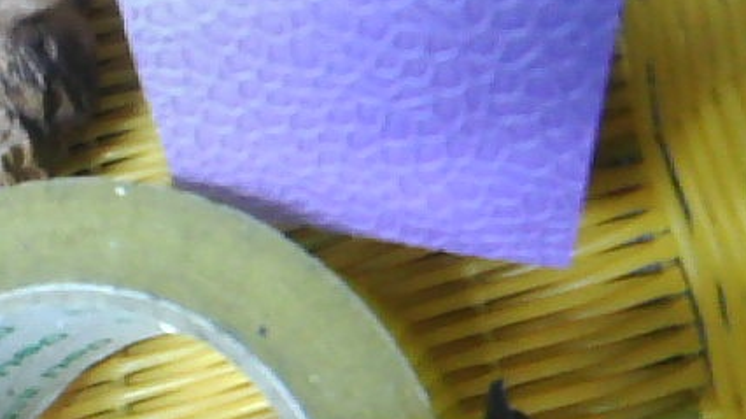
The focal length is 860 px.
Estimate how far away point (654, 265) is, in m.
0.153
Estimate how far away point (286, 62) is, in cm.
10.0
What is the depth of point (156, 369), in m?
0.173
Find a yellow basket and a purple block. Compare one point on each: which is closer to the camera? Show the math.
Yellow basket: pixel (734, 365), depth ~ 14.0 cm
Purple block: pixel (373, 32), depth ~ 9.5 cm
Comparison: 9.5 < 14.0
Closer: purple block
